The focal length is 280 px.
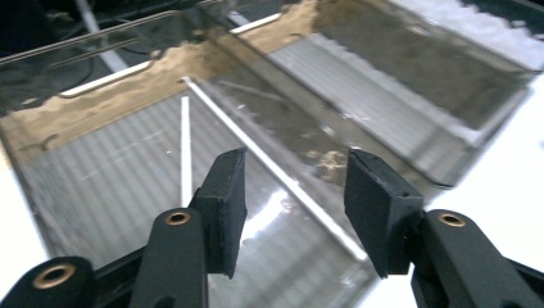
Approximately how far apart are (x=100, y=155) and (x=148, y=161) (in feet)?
0.141

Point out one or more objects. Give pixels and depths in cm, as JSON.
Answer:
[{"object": "thin white stick", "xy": [186, 148], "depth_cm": 25.4}]

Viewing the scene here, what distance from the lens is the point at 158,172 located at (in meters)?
0.238

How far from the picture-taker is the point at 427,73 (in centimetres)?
30.3

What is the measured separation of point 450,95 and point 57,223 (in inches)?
14.12

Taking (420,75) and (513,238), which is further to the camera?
(420,75)

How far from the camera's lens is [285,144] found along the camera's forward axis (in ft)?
0.777

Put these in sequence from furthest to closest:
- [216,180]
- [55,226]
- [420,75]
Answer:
[420,75] > [55,226] > [216,180]

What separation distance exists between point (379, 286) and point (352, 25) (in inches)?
11.47

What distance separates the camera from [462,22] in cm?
40.6

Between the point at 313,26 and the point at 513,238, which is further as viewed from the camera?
the point at 313,26

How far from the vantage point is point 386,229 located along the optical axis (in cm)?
7.4

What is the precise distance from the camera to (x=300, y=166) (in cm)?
24.3

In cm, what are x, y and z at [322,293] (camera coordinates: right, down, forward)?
(3.5, 9.6, 19.1)

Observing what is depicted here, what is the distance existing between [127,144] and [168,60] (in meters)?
0.092

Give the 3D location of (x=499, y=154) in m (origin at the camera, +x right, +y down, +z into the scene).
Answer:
(0.236, 0.000, 0.286)

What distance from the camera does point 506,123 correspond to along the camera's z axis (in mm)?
315

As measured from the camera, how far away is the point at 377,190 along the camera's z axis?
78 mm
